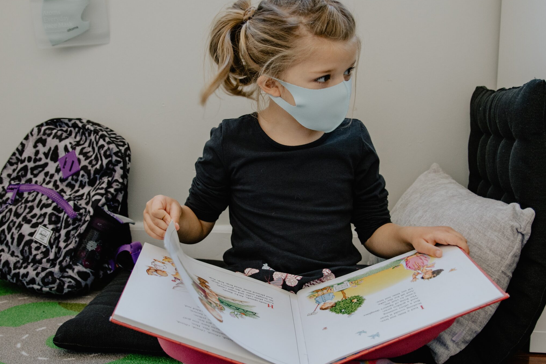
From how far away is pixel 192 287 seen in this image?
58 centimetres

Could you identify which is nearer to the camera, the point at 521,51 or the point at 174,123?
the point at 521,51

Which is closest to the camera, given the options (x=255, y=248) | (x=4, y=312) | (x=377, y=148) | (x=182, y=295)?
(x=182, y=295)

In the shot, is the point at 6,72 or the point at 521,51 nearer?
the point at 521,51

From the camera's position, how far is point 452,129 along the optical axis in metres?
1.25

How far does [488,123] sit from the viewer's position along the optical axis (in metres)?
1.01

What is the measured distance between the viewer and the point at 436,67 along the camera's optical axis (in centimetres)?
122

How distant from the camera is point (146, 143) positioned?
134 cm

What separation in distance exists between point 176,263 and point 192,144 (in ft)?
2.55

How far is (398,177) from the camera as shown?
1.29 m

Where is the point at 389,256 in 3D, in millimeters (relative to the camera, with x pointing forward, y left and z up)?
(908, -215, -138)

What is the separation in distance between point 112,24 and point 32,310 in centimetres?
74

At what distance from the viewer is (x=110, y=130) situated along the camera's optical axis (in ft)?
4.30

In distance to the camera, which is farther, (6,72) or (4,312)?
(6,72)

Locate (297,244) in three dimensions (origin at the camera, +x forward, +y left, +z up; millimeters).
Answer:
(885, -45, -113)

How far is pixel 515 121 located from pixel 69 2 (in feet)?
3.59

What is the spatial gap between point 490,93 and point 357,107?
1.04 ft

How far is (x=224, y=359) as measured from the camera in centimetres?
64

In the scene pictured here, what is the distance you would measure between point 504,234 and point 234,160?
1.60ft

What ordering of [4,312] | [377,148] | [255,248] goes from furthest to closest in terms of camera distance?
[377,148] > [4,312] > [255,248]

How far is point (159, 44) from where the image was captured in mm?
1276

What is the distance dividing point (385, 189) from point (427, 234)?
0.79ft

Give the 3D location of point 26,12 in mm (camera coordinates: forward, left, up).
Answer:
(1300, 662, 454)
